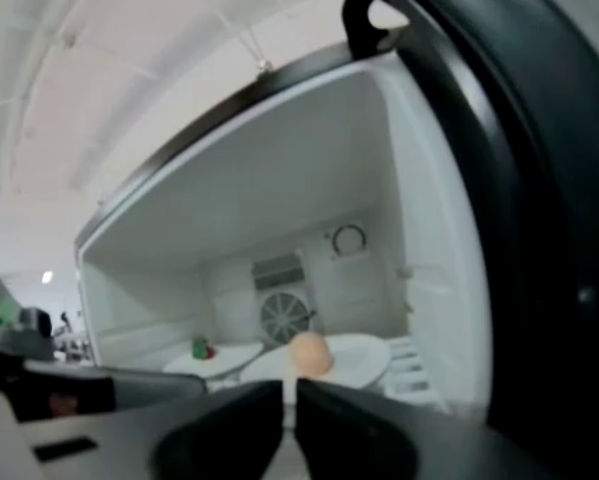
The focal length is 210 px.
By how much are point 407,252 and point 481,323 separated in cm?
10.5

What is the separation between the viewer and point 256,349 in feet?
0.890

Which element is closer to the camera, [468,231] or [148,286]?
[468,231]

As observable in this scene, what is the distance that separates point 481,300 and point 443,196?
45 millimetres

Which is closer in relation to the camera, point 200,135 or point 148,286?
point 200,135

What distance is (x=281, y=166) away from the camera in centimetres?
16.6

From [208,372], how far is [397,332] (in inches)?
10.09

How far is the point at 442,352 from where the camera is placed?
10.7cm

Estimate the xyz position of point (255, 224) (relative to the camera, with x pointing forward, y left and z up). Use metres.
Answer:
(0.267, 0.056, 0.020)

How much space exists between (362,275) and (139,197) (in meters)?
0.270

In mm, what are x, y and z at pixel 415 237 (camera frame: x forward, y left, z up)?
(135, -78, 4)

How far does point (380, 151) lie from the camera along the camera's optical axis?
15.8 centimetres

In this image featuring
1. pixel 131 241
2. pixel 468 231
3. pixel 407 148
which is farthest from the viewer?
pixel 131 241

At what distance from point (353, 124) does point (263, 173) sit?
7.7 centimetres

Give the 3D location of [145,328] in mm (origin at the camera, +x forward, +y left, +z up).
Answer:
(250, 230, -124)

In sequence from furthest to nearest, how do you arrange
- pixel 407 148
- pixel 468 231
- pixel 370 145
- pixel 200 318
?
pixel 200 318
pixel 370 145
pixel 407 148
pixel 468 231

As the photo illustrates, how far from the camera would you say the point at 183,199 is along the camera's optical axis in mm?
173

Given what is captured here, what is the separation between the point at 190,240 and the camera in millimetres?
260

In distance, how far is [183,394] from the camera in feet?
0.297

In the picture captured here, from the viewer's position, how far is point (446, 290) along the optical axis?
95 mm

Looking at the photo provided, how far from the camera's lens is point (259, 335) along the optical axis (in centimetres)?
32.2

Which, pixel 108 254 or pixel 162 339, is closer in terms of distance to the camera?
pixel 108 254

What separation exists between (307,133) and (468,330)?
0.464 feet
